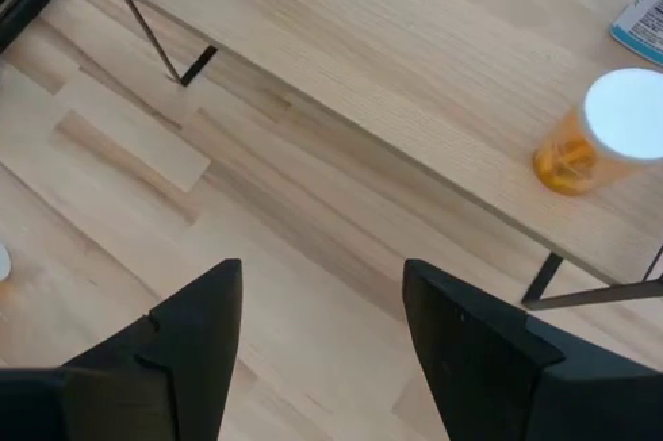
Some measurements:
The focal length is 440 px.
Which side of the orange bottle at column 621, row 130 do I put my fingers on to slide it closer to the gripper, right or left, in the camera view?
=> Right
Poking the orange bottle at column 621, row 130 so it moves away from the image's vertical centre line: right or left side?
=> Left
